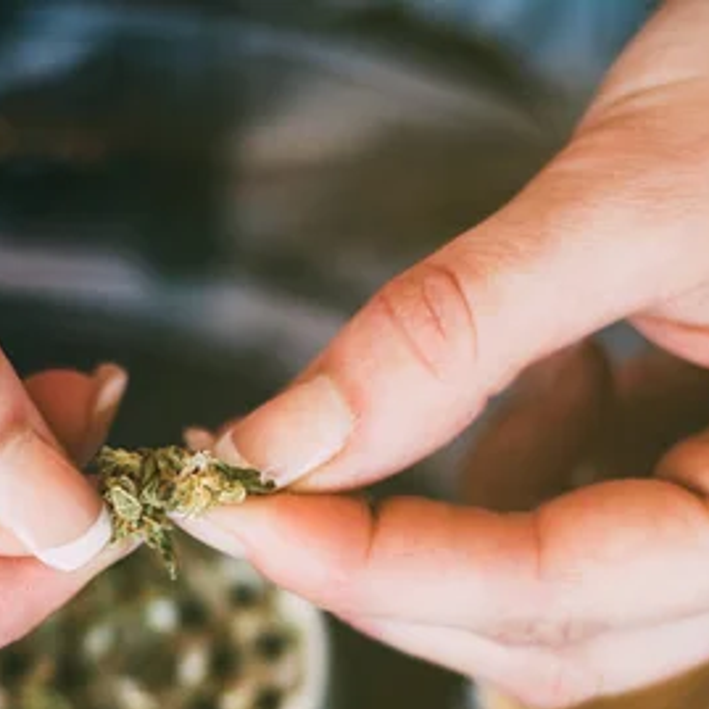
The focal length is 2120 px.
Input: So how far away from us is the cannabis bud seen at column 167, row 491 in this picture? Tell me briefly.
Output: Depth: 274 mm.
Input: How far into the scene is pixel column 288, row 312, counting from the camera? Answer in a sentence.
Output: Its depth is about 382 mm.
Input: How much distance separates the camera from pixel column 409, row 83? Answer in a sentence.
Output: Its depth is about 367 mm.
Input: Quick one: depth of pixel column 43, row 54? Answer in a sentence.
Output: I'd estimate 361 mm.
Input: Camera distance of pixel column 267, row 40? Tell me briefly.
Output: Around 361 mm.
